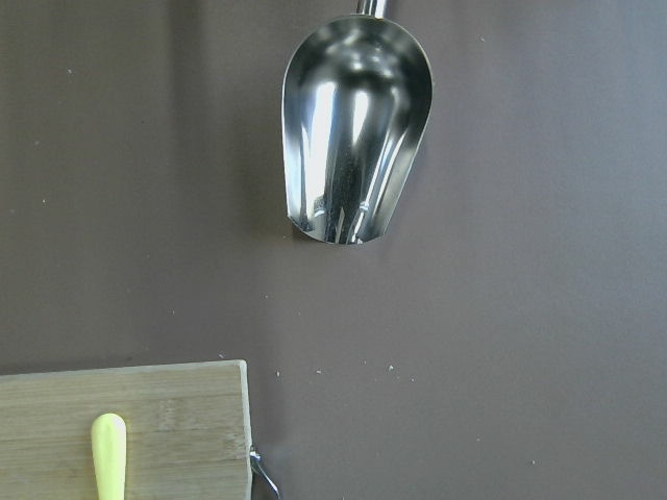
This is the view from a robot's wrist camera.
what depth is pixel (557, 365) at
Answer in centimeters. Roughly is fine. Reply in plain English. In camera coordinates, pixel (557, 365) has a depth of 34 centimeters.
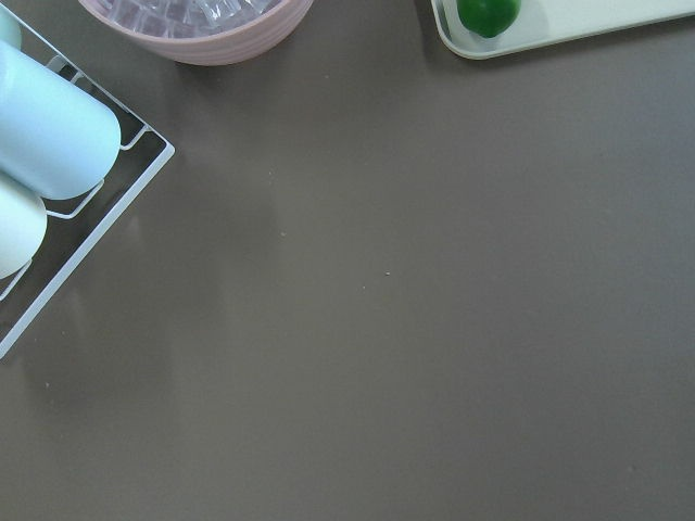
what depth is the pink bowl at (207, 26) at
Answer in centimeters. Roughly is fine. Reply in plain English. In camera coordinates, the pink bowl at (207, 26) has a depth of 36 centimeters.
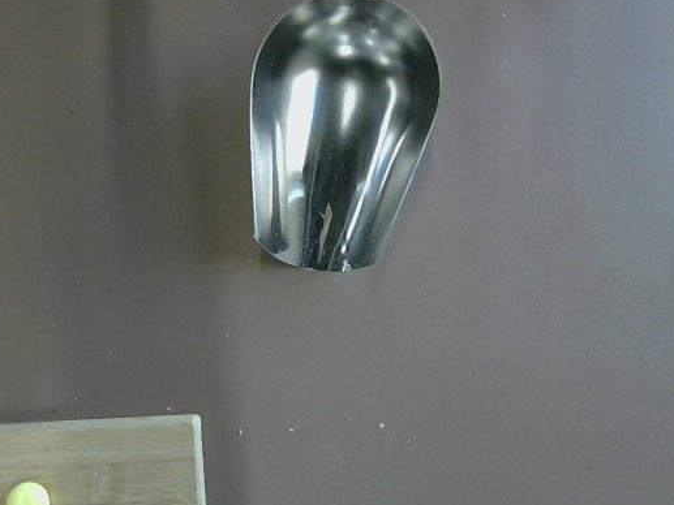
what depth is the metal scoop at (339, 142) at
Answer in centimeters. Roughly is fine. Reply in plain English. In camera coordinates, the metal scoop at (339, 142) has a depth of 32 centimeters.
